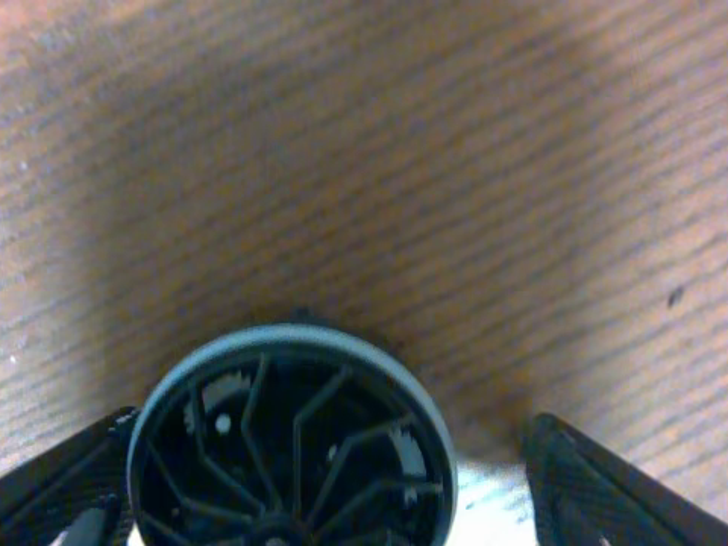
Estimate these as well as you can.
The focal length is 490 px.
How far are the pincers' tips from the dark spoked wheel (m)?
Distance is 0.023 metres.
